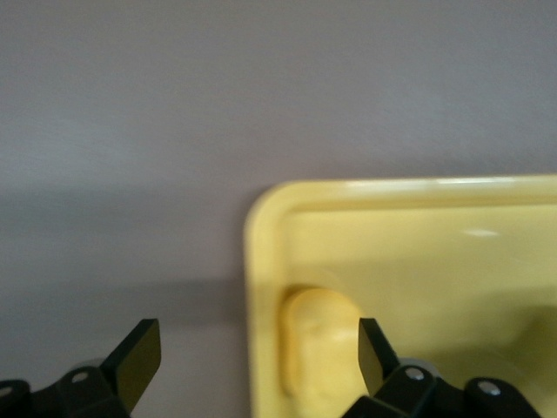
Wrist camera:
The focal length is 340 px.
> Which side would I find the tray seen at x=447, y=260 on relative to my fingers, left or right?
Right.
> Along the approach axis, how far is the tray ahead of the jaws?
About 10.2 cm.
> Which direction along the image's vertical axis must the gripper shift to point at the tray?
Up.
